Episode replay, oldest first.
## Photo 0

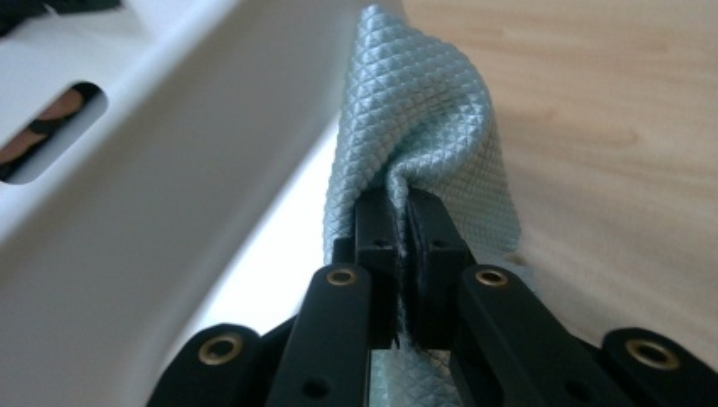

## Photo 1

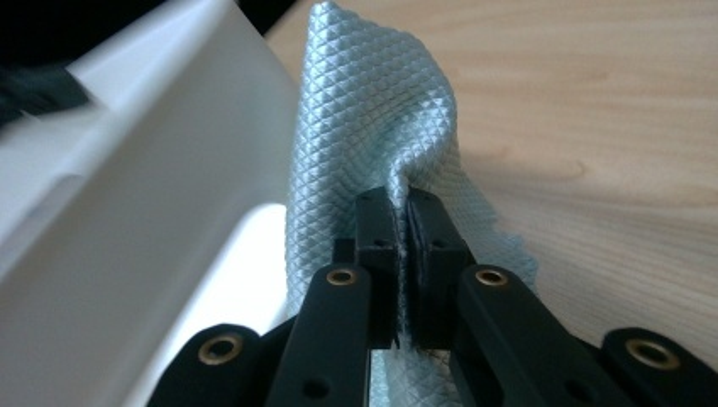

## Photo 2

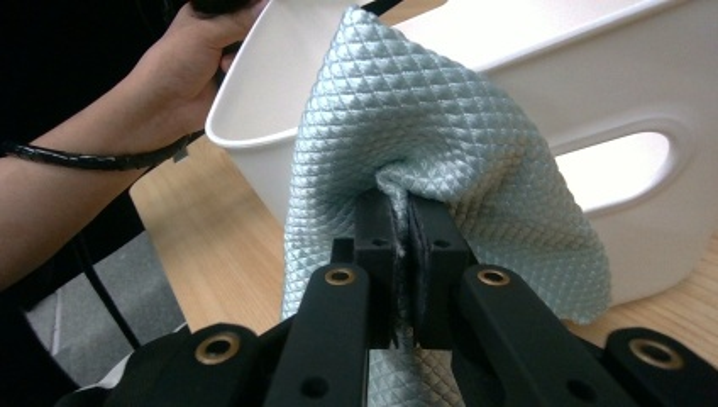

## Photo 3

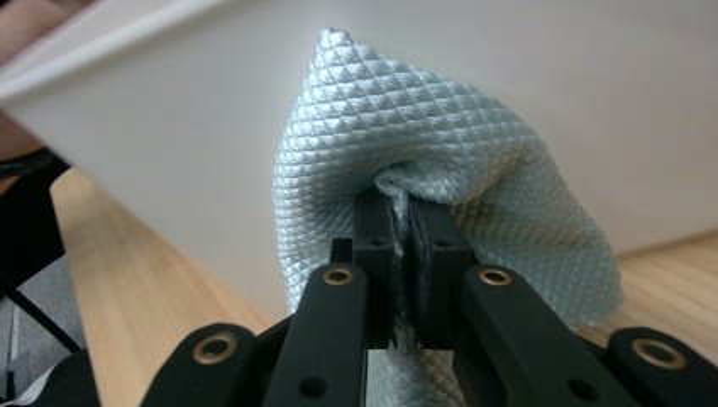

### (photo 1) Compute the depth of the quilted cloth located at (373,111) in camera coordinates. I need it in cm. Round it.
10 cm

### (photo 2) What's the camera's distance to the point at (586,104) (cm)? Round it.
11 cm

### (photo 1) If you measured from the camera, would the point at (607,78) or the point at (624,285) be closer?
the point at (624,285)

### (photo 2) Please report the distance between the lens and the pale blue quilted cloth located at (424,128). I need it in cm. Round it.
9 cm

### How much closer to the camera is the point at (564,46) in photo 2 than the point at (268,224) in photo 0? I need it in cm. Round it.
14 cm

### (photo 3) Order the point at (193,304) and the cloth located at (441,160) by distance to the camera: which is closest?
the cloth located at (441,160)

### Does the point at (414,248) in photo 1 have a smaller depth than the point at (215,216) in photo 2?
yes

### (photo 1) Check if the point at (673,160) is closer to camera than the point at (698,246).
no

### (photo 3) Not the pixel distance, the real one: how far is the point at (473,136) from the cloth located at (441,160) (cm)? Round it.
1 cm

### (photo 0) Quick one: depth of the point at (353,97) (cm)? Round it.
10 cm

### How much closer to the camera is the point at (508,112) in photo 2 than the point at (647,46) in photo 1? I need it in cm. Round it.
11 cm

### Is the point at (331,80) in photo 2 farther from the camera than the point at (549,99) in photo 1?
no

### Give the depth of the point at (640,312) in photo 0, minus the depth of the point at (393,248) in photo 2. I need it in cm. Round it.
6 cm

